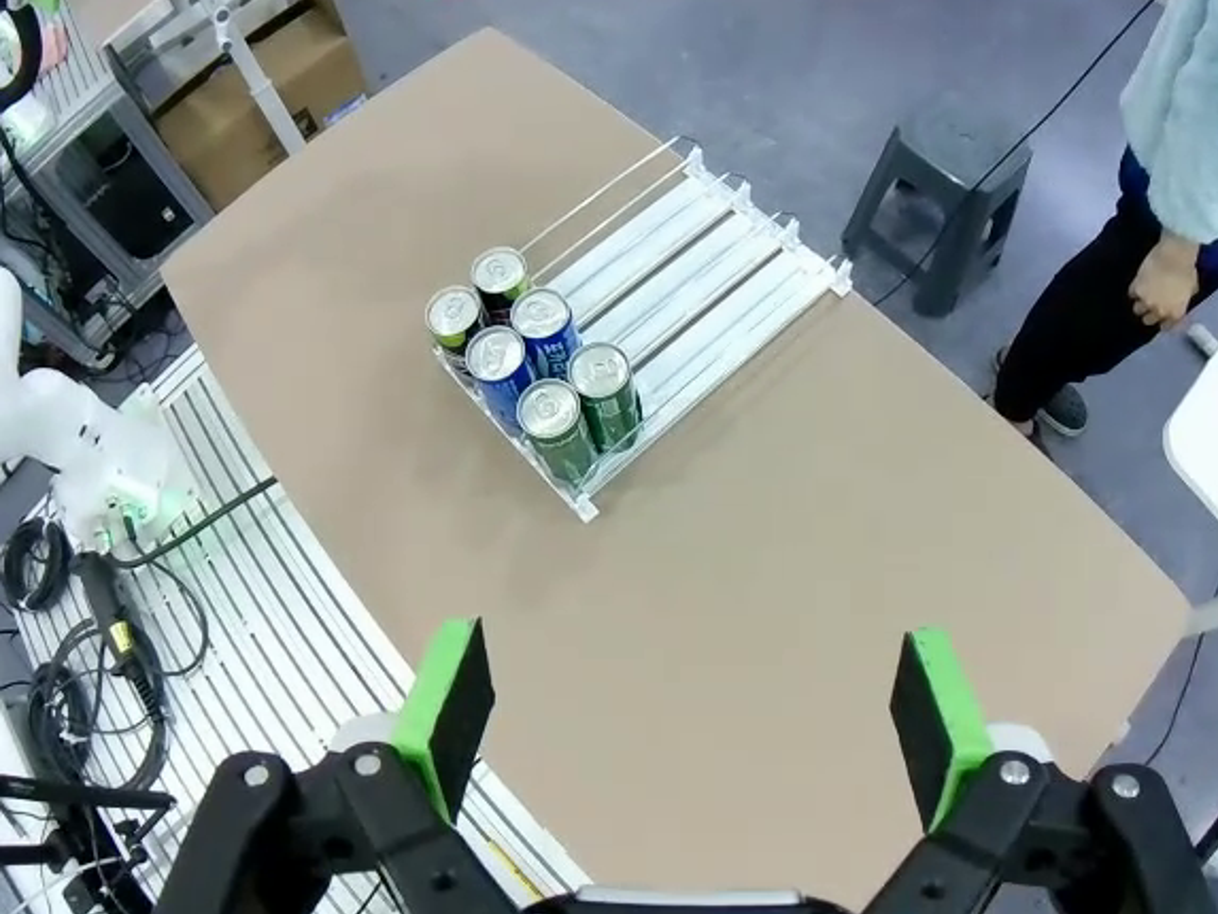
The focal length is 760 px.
What depth does the camera see the blue can at pixel (540, 315) at? I need it in inches. A rough figure will do. Format: JSON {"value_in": 25}
i wonder if the green can at pixel (598, 368) is wider than 0.8 in
Format: JSON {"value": true}
what depth is the green can at pixel (598, 368) at
I need it in inches. A rough figure will do. Format: JSON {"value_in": 24}
